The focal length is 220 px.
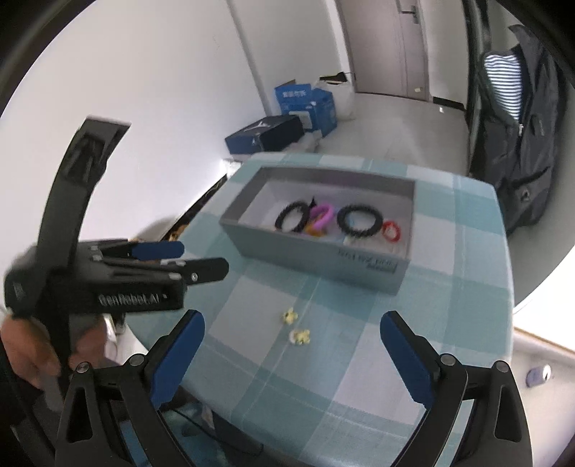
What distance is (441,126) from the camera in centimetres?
119.6

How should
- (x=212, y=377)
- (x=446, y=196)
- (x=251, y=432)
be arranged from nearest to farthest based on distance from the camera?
(x=251, y=432) < (x=212, y=377) < (x=446, y=196)

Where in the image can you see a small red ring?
(392, 230)

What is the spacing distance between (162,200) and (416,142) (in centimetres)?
144.9

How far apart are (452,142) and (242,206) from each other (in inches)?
59.73

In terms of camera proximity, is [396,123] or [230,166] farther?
[396,123]

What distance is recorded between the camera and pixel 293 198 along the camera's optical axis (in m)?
0.284

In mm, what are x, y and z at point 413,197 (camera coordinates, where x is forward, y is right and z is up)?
(179, 111, 48)

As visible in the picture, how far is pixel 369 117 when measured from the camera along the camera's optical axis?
1.416m

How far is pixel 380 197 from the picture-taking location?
224 mm

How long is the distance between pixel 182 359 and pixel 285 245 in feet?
0.447

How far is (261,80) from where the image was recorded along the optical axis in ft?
3.508

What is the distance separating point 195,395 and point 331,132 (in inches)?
60.31

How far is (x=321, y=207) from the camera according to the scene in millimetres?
250

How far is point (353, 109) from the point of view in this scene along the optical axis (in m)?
1.362

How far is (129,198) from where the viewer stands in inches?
29.09

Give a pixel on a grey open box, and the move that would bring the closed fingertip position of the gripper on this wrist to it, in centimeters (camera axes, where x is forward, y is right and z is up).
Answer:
(316,260), offset (6.8, 2.0, 2.6)

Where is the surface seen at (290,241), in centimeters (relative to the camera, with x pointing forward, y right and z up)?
(18.8, -0.3, 0.7)

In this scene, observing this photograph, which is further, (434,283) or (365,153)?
(365,153)
